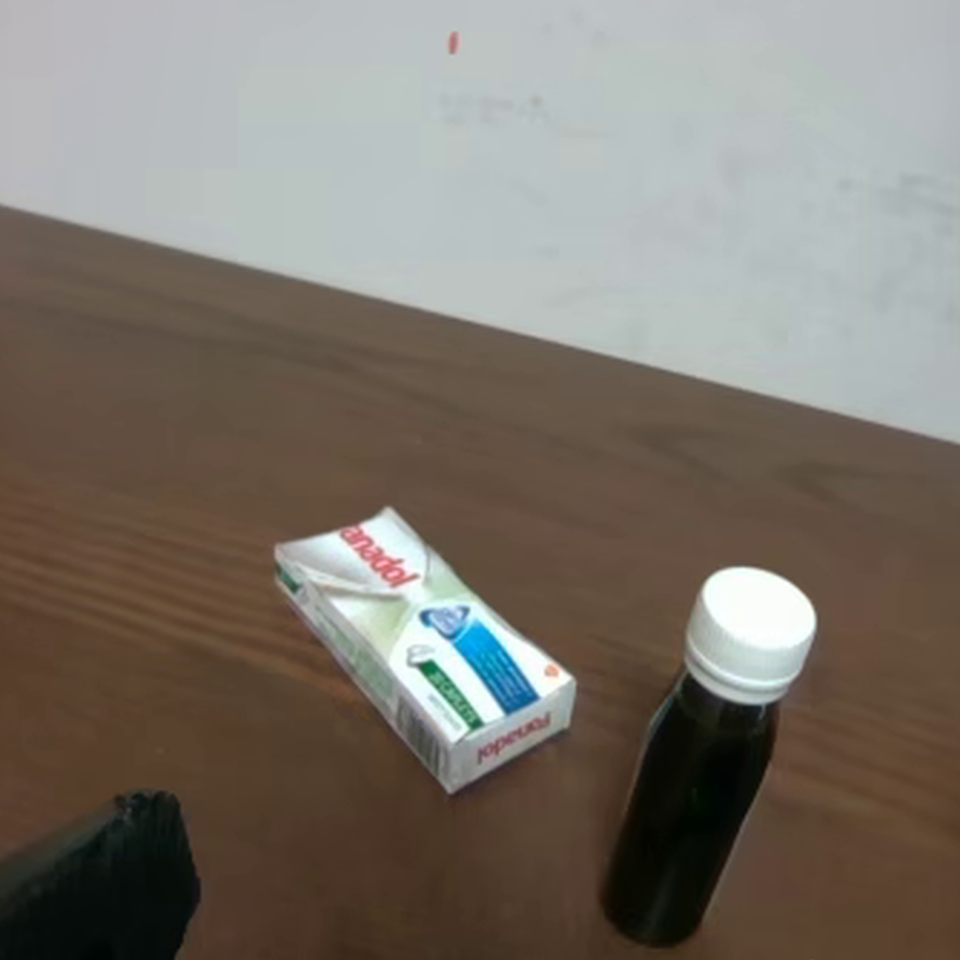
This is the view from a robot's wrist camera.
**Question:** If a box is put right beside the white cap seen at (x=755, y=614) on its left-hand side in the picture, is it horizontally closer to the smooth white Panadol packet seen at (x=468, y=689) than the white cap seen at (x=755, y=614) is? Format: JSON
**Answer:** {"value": "yes"}

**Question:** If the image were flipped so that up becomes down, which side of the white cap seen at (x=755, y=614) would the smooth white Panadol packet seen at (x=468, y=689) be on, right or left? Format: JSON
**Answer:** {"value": "left"}

